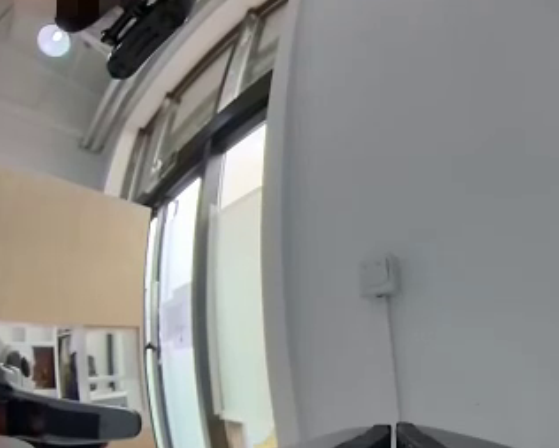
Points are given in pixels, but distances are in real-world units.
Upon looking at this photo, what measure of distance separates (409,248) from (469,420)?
1.230ft

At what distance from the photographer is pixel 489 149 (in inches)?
17.74

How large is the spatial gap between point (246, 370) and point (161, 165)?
2135 mm

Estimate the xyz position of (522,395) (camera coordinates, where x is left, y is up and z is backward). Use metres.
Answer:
(-0.392, -0.281, -0.256)

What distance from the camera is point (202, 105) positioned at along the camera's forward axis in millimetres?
2964

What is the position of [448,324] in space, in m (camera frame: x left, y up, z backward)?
(-0.307, -0.182, -0.403)

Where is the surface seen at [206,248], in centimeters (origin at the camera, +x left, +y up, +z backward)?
(46.5, -14.4, -179.6)

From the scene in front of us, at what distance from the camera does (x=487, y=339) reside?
0.340 metres

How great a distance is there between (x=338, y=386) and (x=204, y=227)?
148.3cm

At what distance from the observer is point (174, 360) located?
185.6cm

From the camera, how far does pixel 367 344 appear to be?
1.701ft

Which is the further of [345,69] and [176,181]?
[176,181]

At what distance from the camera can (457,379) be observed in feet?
1.162

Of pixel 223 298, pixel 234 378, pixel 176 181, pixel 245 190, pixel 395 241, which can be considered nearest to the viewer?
pixel 395 241

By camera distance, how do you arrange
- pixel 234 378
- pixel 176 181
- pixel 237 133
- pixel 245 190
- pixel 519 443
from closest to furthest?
1. pixel 519 443
2. pixel 234 378
3. pixel 245 190
4. pixel 237 133
5. pixel 176 181

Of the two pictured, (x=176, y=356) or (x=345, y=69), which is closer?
(x=345, y=69)

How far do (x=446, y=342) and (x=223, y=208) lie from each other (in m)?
1.621

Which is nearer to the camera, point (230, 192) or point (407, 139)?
point (407, 139)

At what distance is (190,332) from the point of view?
1.732 meters

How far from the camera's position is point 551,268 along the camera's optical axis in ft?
0.970

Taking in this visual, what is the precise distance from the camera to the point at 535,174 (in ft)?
1.200

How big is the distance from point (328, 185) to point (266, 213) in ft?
0.735

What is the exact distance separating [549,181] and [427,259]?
29.5 cm
